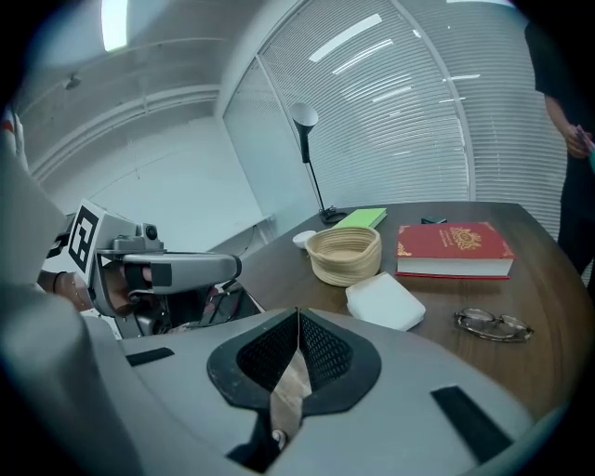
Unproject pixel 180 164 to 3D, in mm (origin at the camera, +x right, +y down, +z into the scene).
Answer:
(-1564, -1001, 1411)

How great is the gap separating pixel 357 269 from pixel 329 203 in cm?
92.1

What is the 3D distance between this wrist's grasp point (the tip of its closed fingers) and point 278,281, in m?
0.321

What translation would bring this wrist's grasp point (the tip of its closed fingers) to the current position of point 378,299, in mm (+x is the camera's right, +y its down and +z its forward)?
(130, 40, 82)

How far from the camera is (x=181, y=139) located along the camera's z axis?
1.360 metres

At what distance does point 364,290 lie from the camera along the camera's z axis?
0.704 ft

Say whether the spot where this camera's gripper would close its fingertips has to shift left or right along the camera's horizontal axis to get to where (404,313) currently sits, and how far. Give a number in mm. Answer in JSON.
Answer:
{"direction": "right", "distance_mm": 153}

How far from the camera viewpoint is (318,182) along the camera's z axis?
1067 mm

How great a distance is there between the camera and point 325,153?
89.3 centimetres

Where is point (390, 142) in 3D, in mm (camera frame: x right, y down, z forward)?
(498, -520, 587)

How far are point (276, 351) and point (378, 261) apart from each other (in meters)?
0.260

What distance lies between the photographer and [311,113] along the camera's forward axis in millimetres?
551

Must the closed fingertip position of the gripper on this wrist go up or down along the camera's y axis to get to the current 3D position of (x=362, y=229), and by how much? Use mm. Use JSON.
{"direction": "up", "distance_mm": 78}

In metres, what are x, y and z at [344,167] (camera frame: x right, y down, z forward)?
(0.308, -0.478, 0.855)

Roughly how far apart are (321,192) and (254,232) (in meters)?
1.234

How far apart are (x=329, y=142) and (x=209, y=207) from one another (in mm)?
1650

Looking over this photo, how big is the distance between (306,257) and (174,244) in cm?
189.7

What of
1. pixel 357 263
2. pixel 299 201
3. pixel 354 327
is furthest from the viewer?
pixel 299 201

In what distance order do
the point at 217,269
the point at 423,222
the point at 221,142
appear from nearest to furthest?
the point at 217,269 → the point at 423,222 → the point at 221,142

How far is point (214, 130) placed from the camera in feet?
5.119

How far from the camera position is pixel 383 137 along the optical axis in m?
0.597

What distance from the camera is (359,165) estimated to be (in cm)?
77.7

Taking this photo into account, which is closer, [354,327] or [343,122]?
[354,327]

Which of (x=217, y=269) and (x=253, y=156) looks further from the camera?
(x=253, y=156)

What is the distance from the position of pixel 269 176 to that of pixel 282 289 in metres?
1.443

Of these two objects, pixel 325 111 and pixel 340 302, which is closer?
pixel 340 302

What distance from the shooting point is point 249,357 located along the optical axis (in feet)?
0.187
